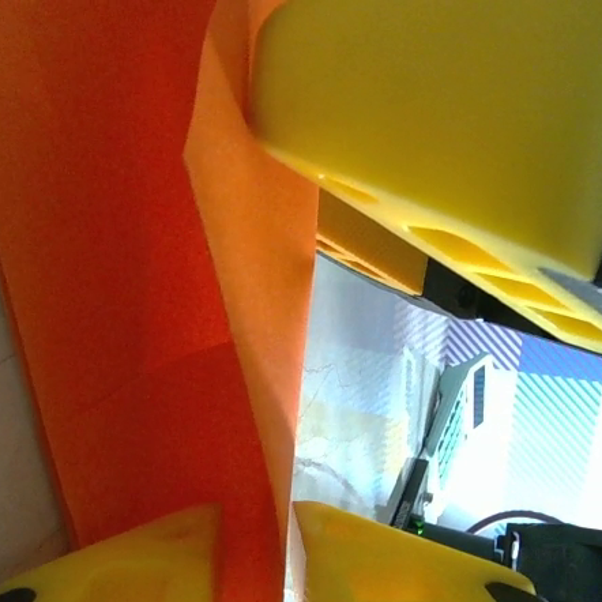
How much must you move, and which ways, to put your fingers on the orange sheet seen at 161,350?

1.5 cm left, 3.3 cm up, 0.5 cm forward

